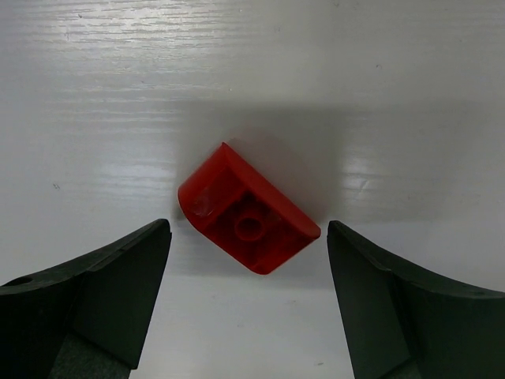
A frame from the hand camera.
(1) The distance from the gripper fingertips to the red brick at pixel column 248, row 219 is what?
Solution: My estimate: 0.6 inches.
